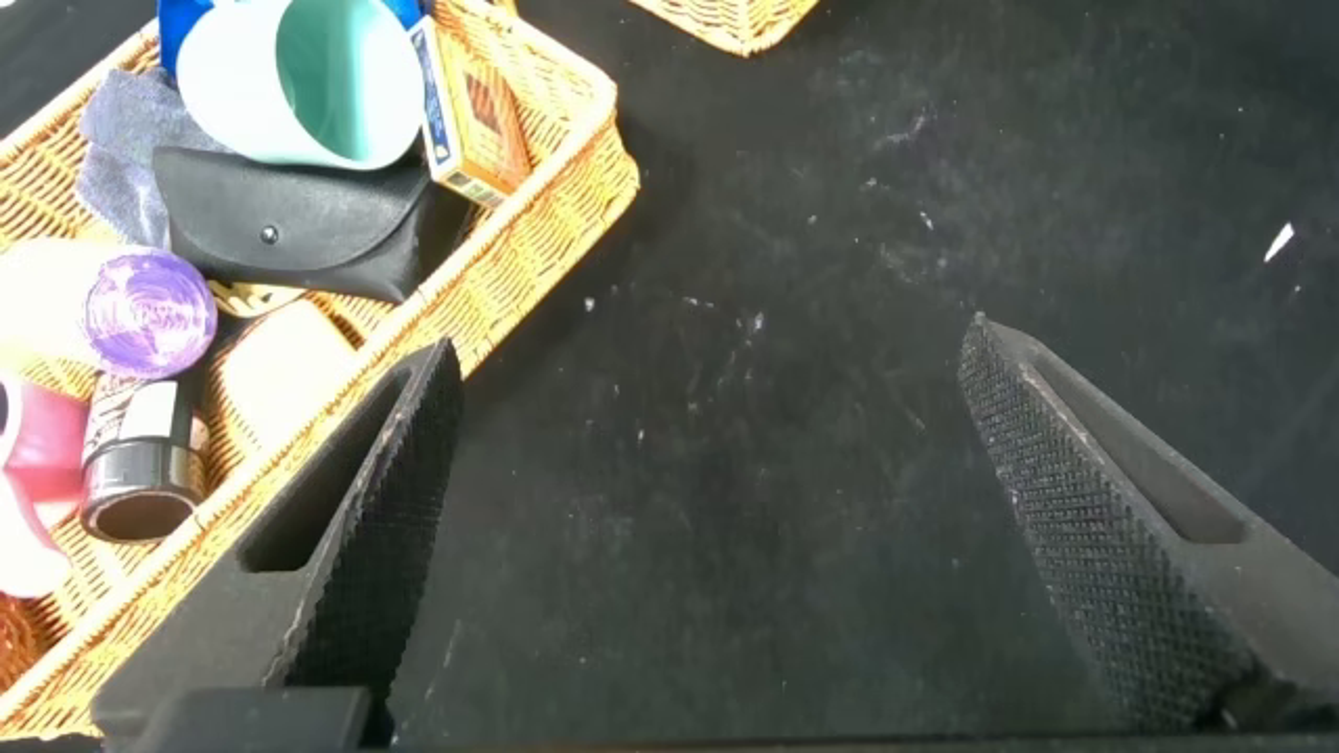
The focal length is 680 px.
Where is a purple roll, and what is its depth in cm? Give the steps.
Position in the image: (151, 312)
Endpoints: (139, 378), (162, 254)
Size in the image = sqrt((162 - 139)^2 + (378 - 254)^2) = 126 px
Actual size ≈ 6.2 cm
Depth = focal length * actual size / size in the image = 680 * 6.2 / 126 = 33.5 cm
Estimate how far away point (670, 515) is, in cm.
30.8
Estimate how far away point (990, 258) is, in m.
0.325
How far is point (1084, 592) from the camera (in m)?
0.088
